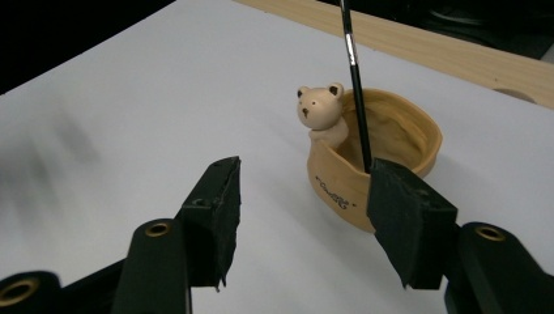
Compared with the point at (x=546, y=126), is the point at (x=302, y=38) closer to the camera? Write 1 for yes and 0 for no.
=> 0
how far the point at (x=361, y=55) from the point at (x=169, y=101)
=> about 24.2 centimeters
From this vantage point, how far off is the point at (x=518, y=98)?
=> about 26.0 centimeters
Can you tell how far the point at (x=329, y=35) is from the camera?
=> about 37.5 centimeters
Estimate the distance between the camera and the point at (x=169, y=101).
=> about 35.7 centimeters
